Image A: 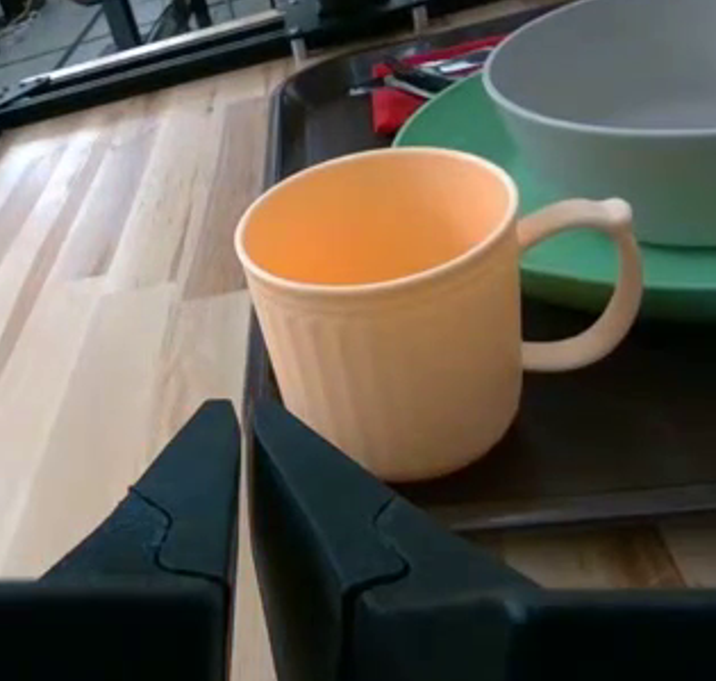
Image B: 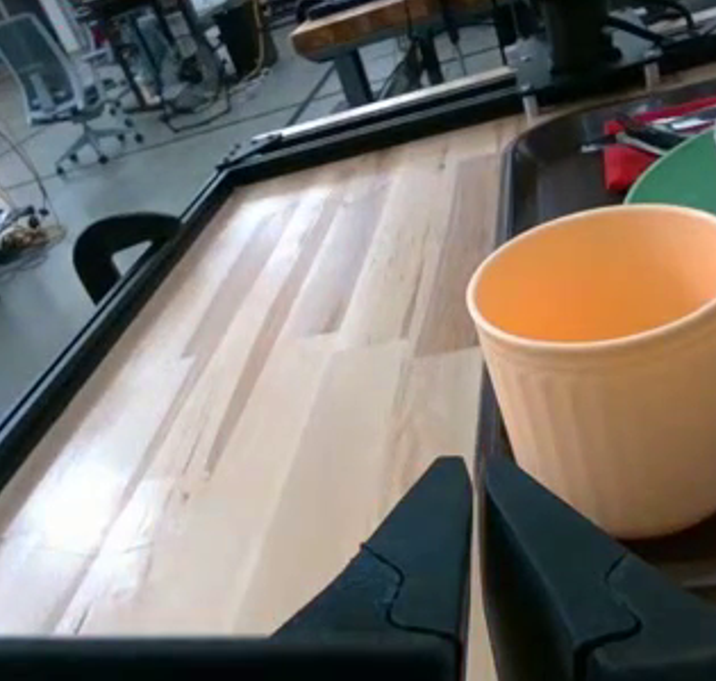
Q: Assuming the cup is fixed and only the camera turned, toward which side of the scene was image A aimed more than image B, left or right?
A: Right
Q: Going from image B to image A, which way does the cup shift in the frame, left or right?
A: Left
